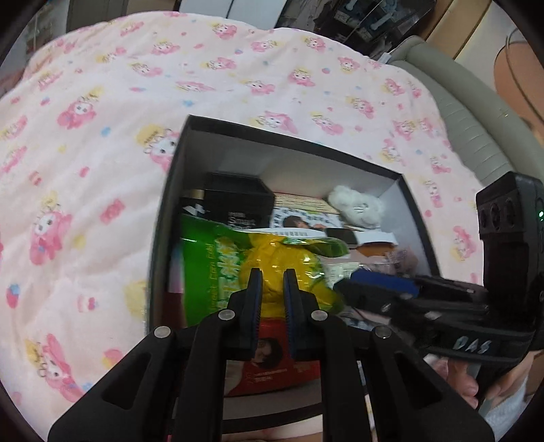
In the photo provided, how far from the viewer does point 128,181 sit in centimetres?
20.8

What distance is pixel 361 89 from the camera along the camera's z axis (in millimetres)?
539

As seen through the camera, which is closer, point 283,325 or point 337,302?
point 337,302

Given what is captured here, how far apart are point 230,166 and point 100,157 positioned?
0.19 metres

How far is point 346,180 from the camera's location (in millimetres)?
260

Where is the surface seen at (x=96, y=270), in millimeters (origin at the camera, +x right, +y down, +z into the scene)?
(-181, 51, 158)

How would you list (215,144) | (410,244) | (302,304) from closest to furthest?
(302,304)
(215,144)
(410,244)

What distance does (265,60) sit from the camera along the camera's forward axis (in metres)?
0.48

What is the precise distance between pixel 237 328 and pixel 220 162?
7.21 inches

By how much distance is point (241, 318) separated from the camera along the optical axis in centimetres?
8.0

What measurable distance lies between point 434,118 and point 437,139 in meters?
0.10

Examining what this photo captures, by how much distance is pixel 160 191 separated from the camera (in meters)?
0.22

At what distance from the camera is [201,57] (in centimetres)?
43.6

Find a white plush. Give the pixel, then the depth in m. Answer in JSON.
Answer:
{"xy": [357, 203], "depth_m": 0.258}

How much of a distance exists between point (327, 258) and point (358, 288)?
8.1 cm

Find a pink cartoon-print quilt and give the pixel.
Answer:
[85,169]

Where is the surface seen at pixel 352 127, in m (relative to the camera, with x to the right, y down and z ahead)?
(0.216, -0.249, 0.479)

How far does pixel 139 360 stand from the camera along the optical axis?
1.93 inches

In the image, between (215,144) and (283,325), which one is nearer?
(283,325)

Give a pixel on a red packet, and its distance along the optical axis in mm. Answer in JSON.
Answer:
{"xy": [272, 370], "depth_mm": 140}
